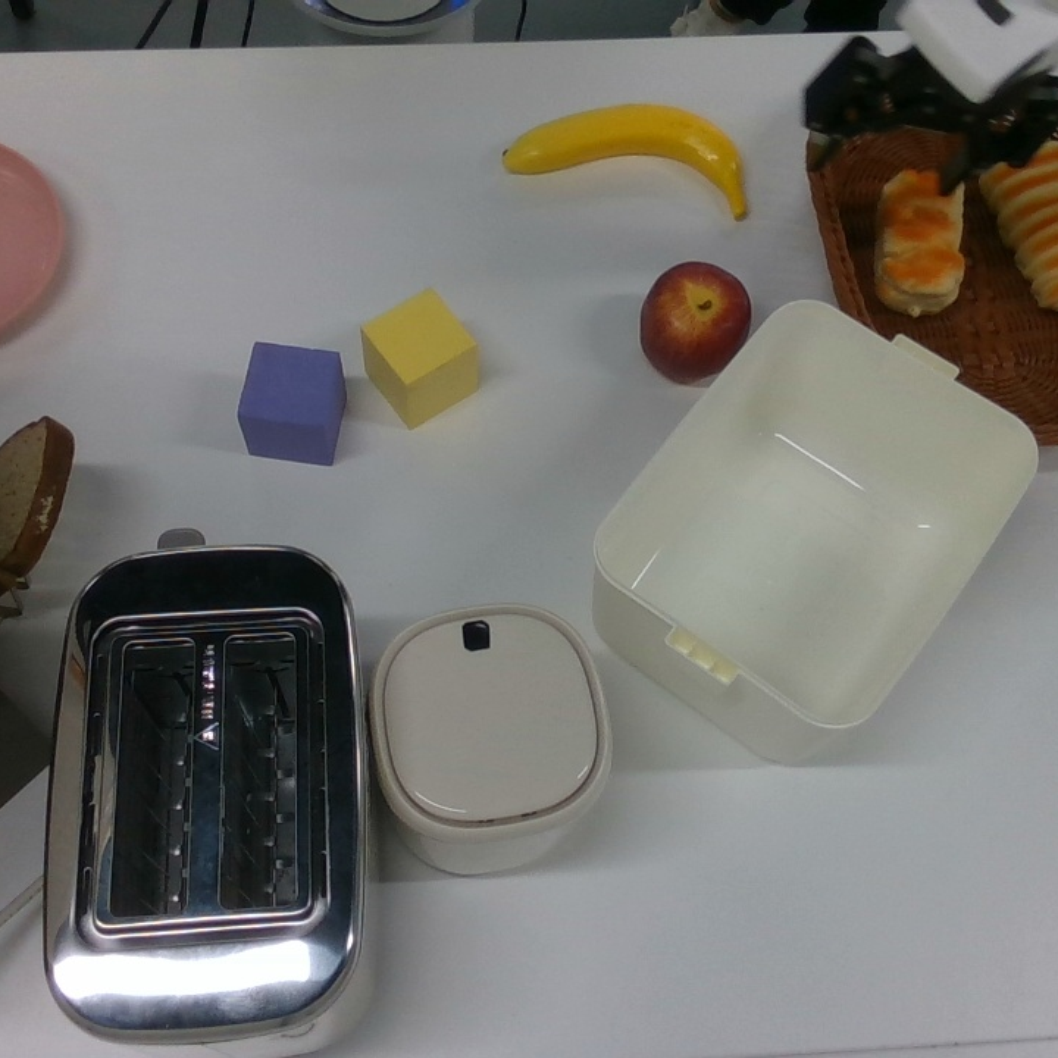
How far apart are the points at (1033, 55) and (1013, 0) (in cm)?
2.9
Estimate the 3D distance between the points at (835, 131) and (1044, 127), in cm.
12.2
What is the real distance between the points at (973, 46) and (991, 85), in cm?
2.2
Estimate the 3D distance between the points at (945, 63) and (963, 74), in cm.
1.1
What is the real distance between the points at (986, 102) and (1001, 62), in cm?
8.4
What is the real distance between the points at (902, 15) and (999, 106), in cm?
10.6
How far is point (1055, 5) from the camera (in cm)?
65.6
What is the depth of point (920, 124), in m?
0.801
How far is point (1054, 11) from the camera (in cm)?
65.7
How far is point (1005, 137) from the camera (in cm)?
82.9
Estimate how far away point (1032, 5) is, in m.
0.657
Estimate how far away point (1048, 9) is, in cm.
65.7
